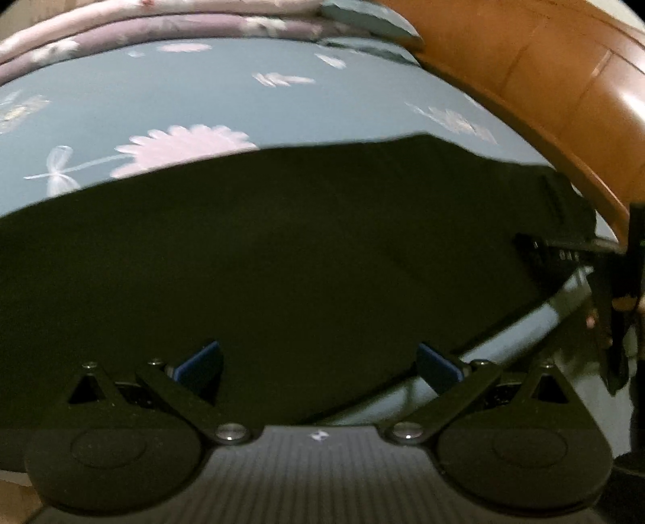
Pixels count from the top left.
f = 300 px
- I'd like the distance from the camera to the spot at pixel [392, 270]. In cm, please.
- ~21.0 cm.
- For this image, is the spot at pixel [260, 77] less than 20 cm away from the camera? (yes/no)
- No.
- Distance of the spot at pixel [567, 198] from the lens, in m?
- ~0.360 m.
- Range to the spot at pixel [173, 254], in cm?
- ~17.4 cm.
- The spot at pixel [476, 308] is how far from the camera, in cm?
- ~21.0 cm.
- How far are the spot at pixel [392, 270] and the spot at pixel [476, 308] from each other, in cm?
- ~7.6 cm.
